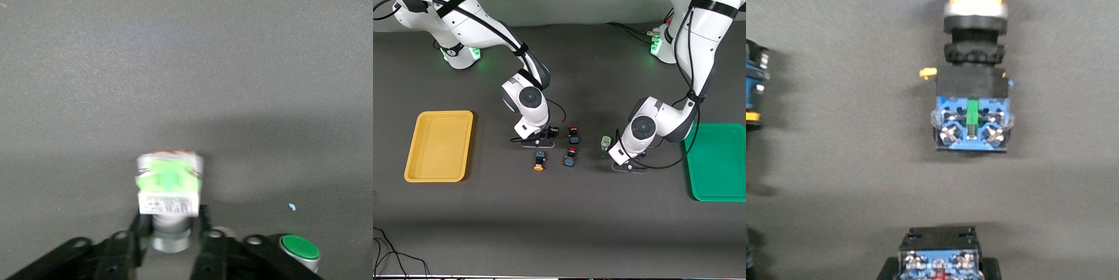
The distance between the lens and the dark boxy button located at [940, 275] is 0.14m.
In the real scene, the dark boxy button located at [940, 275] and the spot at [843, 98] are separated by 0.10m, point to point.
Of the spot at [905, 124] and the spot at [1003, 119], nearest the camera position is the spot at [1003, 119].
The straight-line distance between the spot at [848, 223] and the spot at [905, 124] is 0.06m.
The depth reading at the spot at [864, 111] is 0.18m.
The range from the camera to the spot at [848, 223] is 0.19m.
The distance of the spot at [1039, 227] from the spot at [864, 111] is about 0.11m.
